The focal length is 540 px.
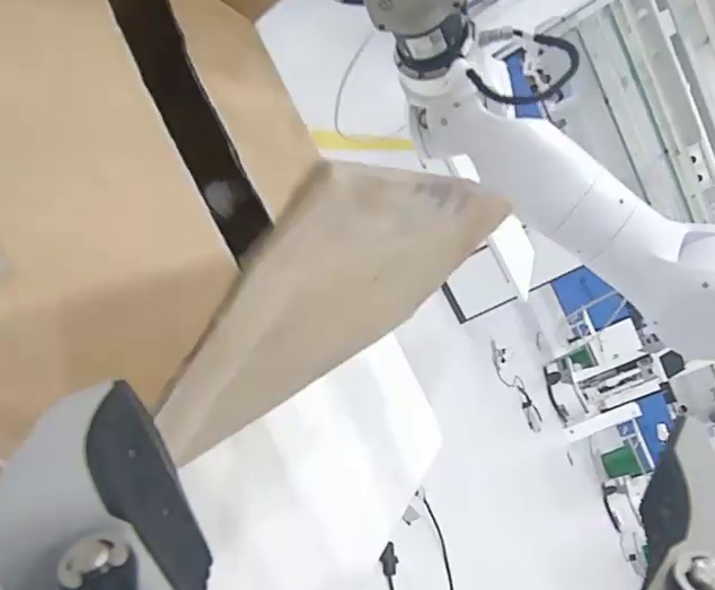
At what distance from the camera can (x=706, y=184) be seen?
5.669 meters

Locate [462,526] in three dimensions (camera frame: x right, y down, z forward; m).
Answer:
(0.465, 1.017, 2.228)

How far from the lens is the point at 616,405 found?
4.356 meters

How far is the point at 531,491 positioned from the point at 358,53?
3.109 metres

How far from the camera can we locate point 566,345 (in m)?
4.831

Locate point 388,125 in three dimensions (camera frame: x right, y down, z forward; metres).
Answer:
(0.214, -1.096, 3.779)

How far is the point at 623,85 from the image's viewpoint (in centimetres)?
606.0

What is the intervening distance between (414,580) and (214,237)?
1.841m

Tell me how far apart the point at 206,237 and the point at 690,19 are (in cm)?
655.5

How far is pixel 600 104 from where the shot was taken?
6.252m

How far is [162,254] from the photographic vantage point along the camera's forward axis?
216mm

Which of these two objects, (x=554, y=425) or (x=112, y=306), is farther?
(x=554, y=425)

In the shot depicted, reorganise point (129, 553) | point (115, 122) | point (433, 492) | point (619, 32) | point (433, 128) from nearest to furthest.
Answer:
1. point (129, 553)
2. point (115, 122)
3. point (433, 128)
4. point (433, 492)
5. point (619, 32)

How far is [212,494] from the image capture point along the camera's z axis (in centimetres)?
39.9

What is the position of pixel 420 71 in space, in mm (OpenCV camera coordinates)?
(52, -180, 473)

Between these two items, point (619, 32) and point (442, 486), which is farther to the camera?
point (619, 32)

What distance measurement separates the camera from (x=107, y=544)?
0.077 meters

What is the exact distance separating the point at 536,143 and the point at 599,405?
4499 millimetres

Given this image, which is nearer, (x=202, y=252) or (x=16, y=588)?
(x=16, y=588)

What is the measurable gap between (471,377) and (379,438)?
259.5 cm

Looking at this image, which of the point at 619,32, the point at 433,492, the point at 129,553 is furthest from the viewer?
the point at 619,32

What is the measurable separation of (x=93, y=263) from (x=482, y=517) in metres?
2.570

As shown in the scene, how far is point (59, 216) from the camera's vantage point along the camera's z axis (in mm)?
186
